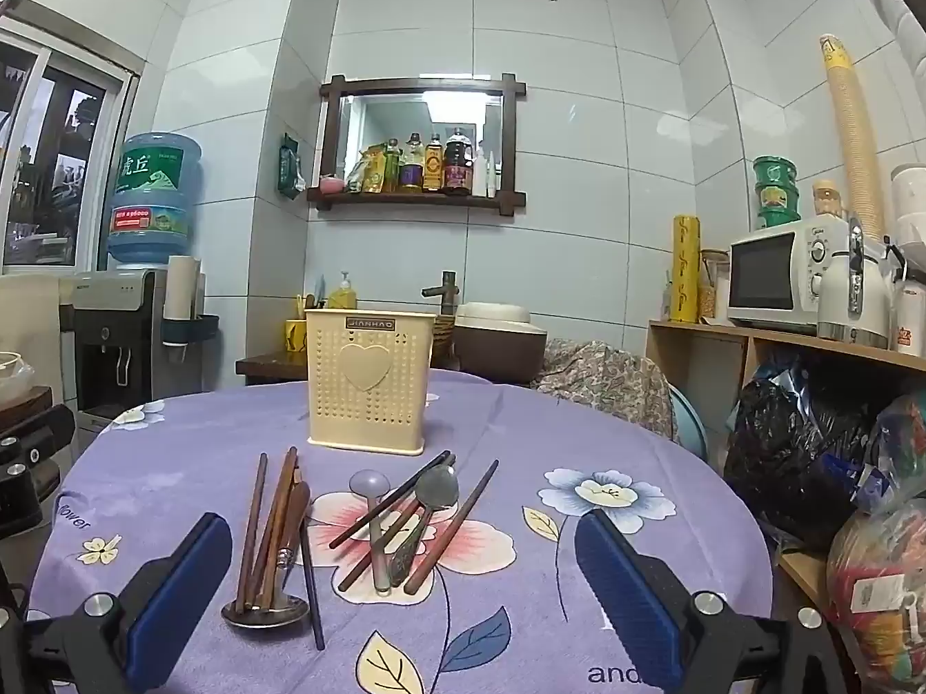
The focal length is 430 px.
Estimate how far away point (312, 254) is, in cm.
151.0
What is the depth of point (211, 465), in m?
0.392
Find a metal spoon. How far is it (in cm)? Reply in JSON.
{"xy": [369, 483], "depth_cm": 36.4}
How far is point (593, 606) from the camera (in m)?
0.215
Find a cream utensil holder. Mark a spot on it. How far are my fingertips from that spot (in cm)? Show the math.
Where the fingertips would meet: pixel (406, 509), depth ≈ 12.9 cm
Cream utensil holder: pixel (366, 359), depth ≈ 45.2 cm
Forward = object depth − fingertip depth = 45.2 − 12.9 = 32.3 cm
Right of the fingertips ≈ -4.1 cm
Down from the fingertips ≈ -7.1 cm
Straight-line distance = √(forward² + right² + down²) = √(32.3² + (-4.1)² + (-7.1)²) = 33.3 cm
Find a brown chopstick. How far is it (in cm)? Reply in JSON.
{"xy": [442, 539], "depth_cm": 29.3}
